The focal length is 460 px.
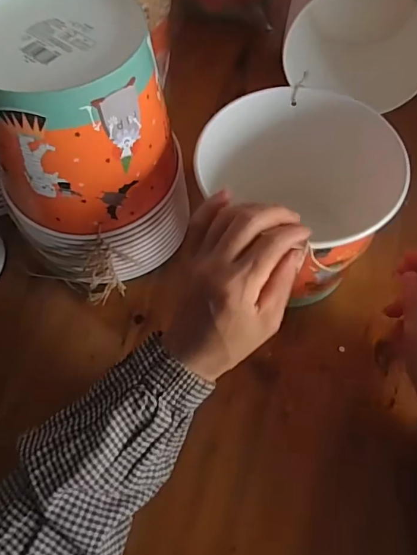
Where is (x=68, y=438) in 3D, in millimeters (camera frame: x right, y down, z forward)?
(-92, 105, 310)

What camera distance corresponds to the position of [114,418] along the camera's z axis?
0.306m

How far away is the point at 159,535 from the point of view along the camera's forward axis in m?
0.345

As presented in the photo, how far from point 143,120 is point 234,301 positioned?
151 mm

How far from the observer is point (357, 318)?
426 mm

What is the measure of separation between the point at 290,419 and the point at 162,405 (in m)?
0.129

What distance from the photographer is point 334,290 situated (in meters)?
0.439

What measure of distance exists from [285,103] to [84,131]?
18.7cm

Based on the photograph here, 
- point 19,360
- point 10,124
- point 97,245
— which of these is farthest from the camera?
point 19,360

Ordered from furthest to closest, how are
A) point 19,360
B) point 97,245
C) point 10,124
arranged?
1. point 19,360
2. point 97,245
3. point 10,124

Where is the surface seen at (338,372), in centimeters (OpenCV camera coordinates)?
(11.4, 8.3, 40.3)

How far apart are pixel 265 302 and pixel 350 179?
0.182m

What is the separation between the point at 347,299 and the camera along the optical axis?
436 millimetres

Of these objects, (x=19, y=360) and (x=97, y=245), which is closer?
(x=97, y=245)

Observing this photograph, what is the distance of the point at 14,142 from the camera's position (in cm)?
31.3

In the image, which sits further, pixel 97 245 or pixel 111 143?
pixel 97 245

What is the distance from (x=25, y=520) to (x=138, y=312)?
18.9 centimetres

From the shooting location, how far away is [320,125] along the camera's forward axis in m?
0.408

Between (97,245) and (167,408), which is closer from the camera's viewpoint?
(167,408)

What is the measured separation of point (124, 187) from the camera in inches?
14.02

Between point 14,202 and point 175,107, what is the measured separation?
251mm

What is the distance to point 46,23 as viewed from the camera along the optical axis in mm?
323

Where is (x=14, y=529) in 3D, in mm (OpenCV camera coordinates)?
(-121, 157, 299)
